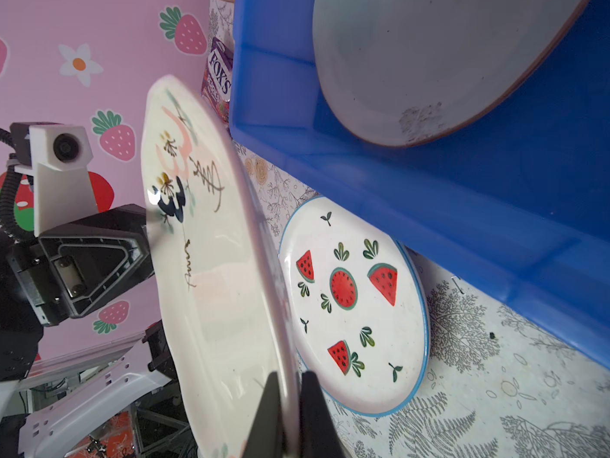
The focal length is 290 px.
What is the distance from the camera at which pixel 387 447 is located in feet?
0.976

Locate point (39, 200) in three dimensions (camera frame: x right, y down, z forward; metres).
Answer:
(-0.203, -0.020, 0.213)

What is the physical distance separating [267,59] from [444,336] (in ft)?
0.884

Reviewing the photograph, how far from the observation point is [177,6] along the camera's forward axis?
21.32 inches

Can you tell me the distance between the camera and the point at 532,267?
4.44 inches

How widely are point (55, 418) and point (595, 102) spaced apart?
62.3 centimetres

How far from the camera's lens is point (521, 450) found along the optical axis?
0.202 m

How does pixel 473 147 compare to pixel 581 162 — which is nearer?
pixel 581 162

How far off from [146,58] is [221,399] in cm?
60.6

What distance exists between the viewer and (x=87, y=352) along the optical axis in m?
0.701

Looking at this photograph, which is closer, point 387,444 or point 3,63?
point 387,444

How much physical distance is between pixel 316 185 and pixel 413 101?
0.096 meters

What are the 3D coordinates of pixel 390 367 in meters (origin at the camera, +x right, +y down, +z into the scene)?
(0.077, 0.118, 0.271)

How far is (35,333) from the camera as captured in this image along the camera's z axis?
0.276m

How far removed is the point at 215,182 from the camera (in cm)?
12.6

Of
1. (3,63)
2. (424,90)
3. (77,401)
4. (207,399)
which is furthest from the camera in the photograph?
(3,63)

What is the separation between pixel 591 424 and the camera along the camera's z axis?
0.173 meters

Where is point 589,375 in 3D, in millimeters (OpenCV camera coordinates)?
(159, 77, 171)

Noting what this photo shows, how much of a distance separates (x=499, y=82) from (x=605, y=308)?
11.9 centimetres

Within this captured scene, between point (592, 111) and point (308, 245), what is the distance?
0.832ft

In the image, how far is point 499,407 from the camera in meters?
0.210

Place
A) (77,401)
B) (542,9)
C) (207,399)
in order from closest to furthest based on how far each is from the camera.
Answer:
(542,9), (207,399), (77,401)
